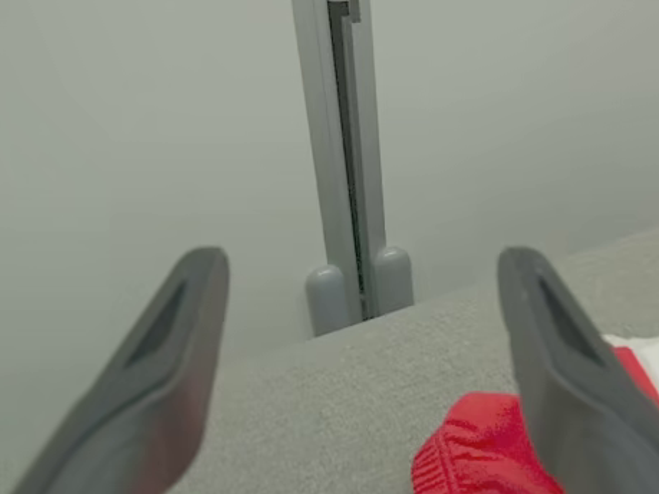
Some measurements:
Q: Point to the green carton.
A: There isn't a green carton in this view.
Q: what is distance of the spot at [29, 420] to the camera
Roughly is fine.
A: It's roughly 65cm from the lens.
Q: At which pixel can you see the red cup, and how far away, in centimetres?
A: I can't spot any red cup.
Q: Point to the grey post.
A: [328, 12]
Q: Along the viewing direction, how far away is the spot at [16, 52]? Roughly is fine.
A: 52cm.
